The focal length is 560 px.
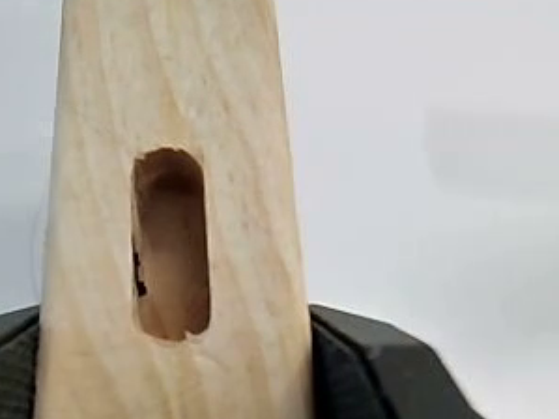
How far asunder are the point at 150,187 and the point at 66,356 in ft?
0.107

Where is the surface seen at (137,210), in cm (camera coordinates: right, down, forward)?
(-2.3, 0.0, 9.1)

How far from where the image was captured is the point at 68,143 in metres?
0.090

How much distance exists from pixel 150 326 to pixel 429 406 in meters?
0.041

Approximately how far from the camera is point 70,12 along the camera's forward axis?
10.2 centimetres

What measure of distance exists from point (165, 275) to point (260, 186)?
0.021 metres

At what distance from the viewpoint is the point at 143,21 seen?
4.08 inches

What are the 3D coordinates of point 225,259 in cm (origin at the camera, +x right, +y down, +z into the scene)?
(-0.8, 0.7, 8.5)

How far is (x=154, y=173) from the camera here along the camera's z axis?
0.309 feet

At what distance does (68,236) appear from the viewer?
83 mm

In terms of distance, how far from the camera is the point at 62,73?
0.097 meters

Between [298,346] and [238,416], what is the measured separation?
13 millimetres

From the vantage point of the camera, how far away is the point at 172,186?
96mm

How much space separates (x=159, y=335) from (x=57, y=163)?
0.107ft

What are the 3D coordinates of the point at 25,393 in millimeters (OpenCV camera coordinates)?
(-35, 25, 72)

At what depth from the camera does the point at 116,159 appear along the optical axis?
90 mm

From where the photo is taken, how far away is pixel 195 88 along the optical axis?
3.89 inches
